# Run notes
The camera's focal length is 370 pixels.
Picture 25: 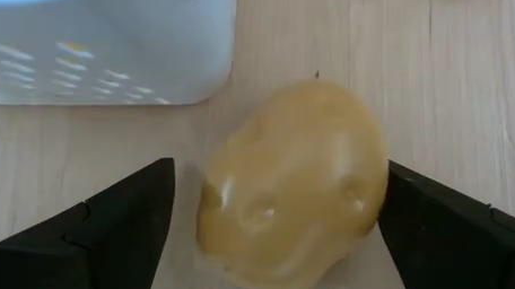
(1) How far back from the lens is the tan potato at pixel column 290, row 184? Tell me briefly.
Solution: About 8.3 centimetres.
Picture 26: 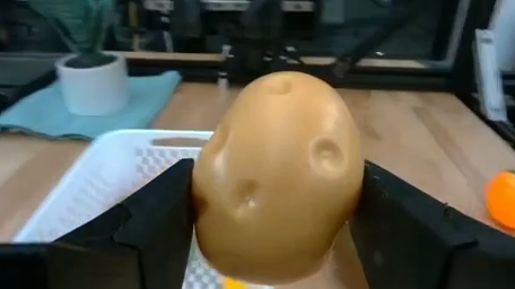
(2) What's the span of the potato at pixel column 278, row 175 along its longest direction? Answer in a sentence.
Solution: It's 5.4 centimetres long.
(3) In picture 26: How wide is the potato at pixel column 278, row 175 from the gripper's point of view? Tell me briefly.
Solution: Close to 3.8 centimetres.
